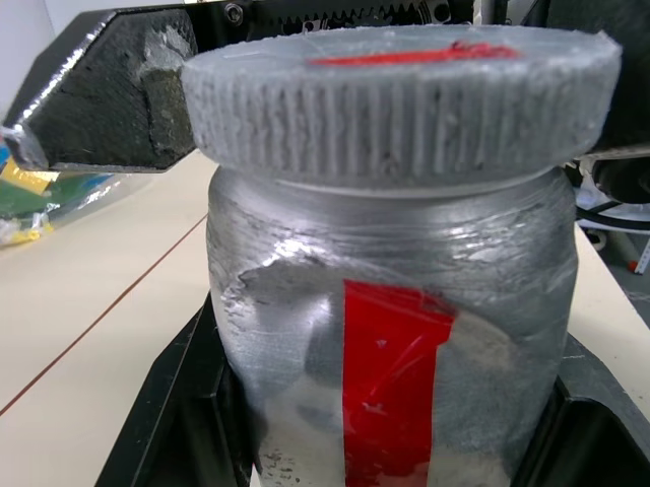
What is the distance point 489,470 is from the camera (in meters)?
0.061

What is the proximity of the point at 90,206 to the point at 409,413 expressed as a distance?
39.9 cm

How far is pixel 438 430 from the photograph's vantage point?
0.056 m

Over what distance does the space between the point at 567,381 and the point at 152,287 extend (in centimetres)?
29.1

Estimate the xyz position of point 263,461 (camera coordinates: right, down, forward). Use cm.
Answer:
(-1.0, 3.6, 6.7)

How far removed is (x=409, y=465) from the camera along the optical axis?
58 mm

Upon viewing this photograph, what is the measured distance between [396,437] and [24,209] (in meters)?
0.374

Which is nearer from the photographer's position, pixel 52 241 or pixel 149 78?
pixel 149 78

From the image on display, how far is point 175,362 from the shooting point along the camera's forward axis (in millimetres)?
63

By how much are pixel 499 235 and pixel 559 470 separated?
39mm

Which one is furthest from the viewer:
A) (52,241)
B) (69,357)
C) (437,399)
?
(52,241)

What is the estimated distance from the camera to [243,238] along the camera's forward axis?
0.056 m

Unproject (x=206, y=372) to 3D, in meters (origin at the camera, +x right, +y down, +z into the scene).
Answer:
(-0.018, 0.019, 0.060)

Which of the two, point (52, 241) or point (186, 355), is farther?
point (52, 241)

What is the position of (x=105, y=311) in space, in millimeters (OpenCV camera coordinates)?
(-152, 47, 275)

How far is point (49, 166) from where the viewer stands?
0.055 meters

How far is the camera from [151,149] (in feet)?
0.208

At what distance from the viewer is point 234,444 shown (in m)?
0.064

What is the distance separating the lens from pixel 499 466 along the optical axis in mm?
61

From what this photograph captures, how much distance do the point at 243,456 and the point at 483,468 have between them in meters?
0.038

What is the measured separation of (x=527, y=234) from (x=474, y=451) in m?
0.033

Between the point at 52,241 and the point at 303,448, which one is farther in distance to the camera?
the point at 52,241

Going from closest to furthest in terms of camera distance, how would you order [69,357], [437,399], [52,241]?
1. [437,399]
2. [69,357]
3. [52,241]
